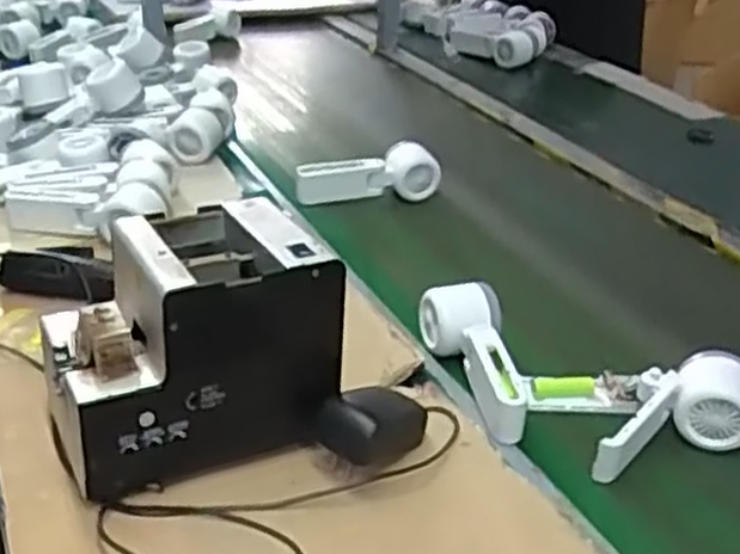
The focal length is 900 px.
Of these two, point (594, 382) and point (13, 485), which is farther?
point (594, 382)

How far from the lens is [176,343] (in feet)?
1.923

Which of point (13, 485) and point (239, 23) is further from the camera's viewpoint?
point (239, 23)

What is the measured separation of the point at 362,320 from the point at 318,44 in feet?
5.966

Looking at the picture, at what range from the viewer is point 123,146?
1.181 meters

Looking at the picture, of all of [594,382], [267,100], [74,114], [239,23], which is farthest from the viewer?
[239,23]

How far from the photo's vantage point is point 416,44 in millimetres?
2334

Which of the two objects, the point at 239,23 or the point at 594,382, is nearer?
the point at 594,382

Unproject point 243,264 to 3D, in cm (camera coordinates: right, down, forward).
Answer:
(-9.4, -0.9, 66.6)

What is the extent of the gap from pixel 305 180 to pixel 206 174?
15.4 centimetres

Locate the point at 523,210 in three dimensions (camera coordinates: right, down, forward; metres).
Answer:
(0.232, -0.101, 1.377)

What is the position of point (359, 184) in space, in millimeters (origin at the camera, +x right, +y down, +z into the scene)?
(-15, -123, 1195)

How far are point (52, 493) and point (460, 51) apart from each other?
66.59 inches

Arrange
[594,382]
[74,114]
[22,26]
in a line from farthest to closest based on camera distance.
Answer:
[22,26]
[74,114]
[594,382]

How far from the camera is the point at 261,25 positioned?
257.1 centimetres

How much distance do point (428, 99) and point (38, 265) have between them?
1.259 m

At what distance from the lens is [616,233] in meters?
1.258

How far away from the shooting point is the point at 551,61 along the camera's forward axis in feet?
7.019

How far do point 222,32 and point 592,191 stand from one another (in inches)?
51.30

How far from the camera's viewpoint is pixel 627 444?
67.0 cm

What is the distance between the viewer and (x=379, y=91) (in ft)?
6.583

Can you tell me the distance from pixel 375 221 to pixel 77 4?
1734 mm

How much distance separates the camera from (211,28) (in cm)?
227.7
